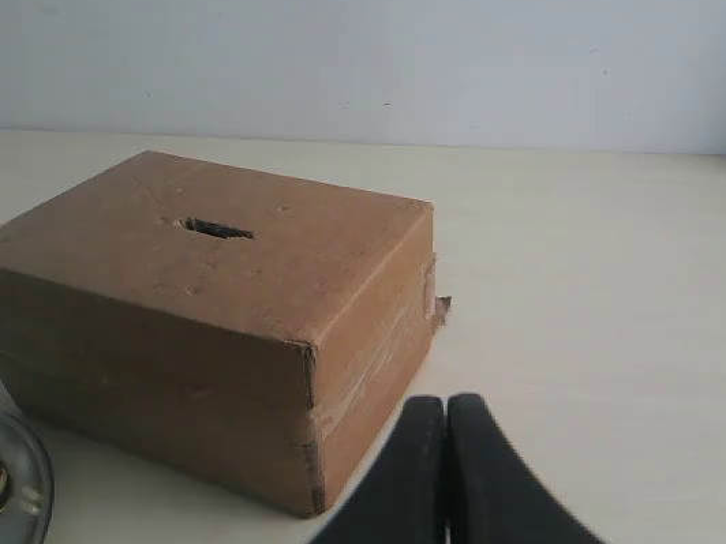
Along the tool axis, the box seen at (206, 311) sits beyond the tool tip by 15.1 centimeters.
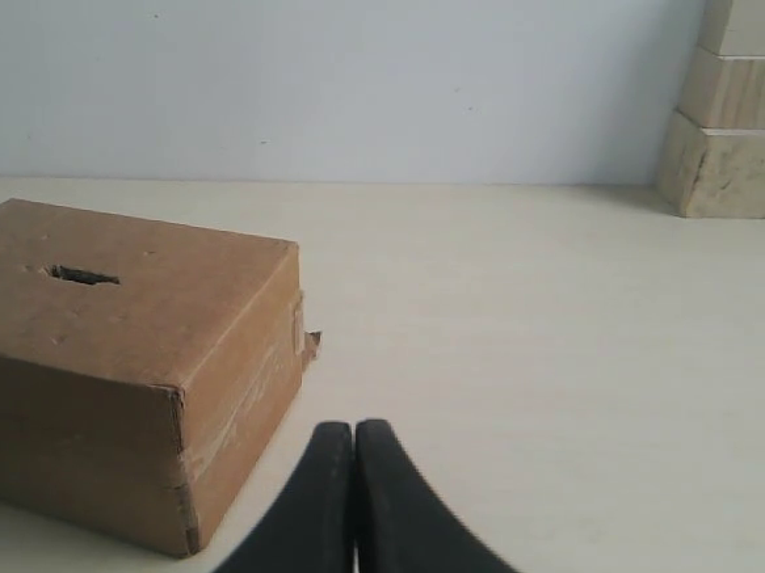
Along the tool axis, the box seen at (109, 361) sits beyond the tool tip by 13.8 centimeters.
